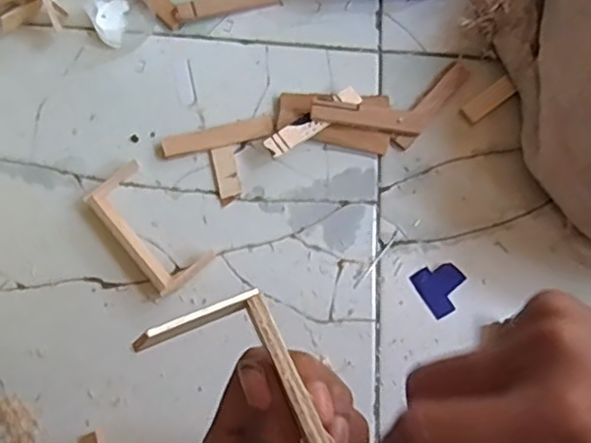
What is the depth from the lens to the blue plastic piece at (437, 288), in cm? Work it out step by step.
Edge pixels: (422, 268), (453, 312)
True size parallel to the image plane ≈ 4.4 cm
Apparent size = sqrt((453 - 422)^2 + (312 - 268)^2) = 54 px
Focal length ≈ 620 px
Depth = focal length * true size / apparent size = 620 * 4.4 / 54 = 50.5 cm
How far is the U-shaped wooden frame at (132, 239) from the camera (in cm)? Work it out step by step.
Edge pixels: (108, 177), (192, 278)
True size parallel to the image plane ≈ 10.7 cm
Apparent size = sqrt((192 - 108)^2 + (278 - 177)^2) = 131 px
Depth = focal length * true size / apparent size = 620 * 10.7 / 131 = 50.6 cm
